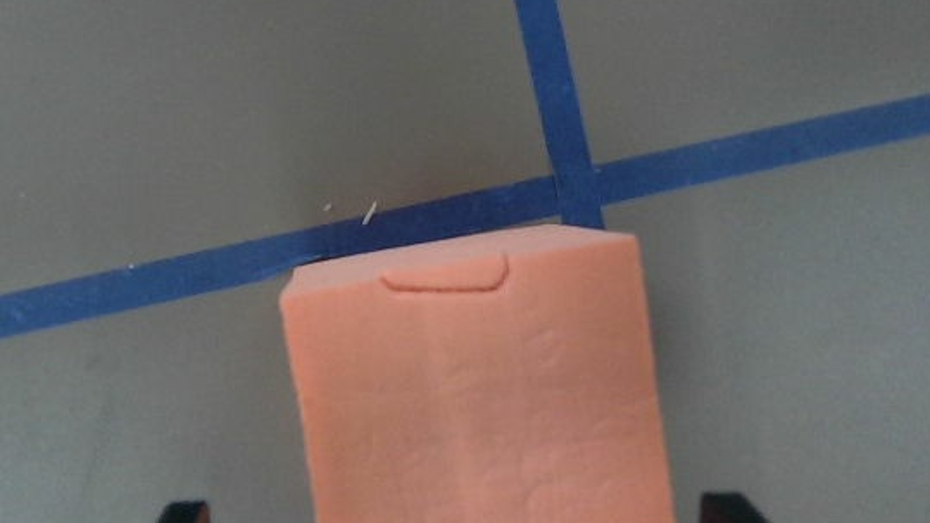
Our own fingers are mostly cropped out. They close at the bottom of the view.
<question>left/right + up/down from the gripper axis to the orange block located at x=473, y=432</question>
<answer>Move 0.2 centimetres to the right and 2.7 centimetres up.</answer>
